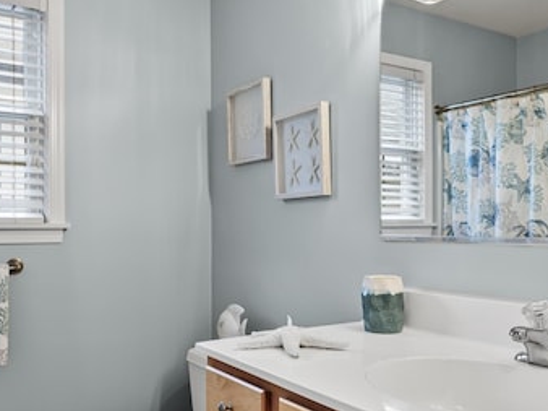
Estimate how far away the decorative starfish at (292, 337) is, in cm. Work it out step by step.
Edges: (252, 332), (347, 346)
True size ≈ 22.8 cm
Size in pixels = √((347 − 252)² + (346 − 332)²) = 96 px
Focal length ≈ 570 px
Distance from the camera = focal length × true size ÷ size in pixels = 570 × 22.8 ÷ 96 = 135.4 cm
